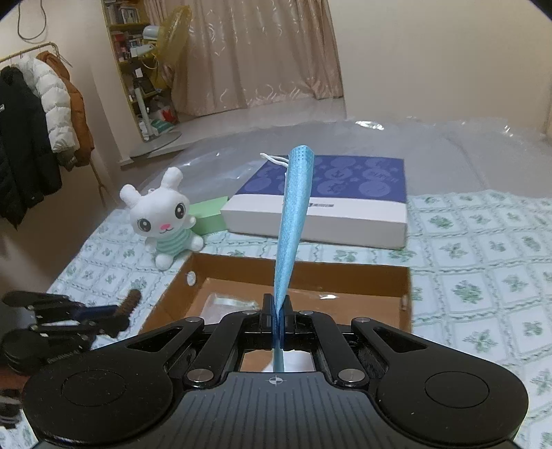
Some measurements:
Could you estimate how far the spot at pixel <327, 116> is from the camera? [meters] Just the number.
1.2

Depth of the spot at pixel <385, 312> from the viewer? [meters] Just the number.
0.3

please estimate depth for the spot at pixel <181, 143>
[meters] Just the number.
1.4

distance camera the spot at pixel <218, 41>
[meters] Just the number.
1.5

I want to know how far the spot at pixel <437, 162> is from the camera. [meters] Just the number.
0.6

